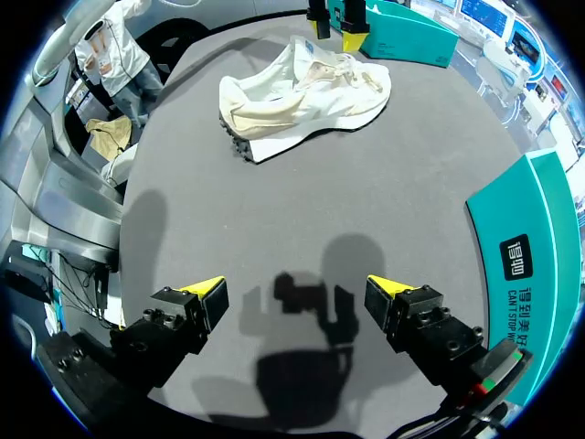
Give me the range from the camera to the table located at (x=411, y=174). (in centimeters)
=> Depth: 23.9 cm.
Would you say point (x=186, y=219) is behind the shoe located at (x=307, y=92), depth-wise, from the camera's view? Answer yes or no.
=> Yes.
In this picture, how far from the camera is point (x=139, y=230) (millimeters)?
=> The camera is 257 mm from point (x=139, y=230).
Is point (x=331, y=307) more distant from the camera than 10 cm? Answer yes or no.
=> Yes.
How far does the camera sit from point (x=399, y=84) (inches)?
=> Roughly 12.2 in from the viewpoint.
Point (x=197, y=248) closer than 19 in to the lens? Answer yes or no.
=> Yes.
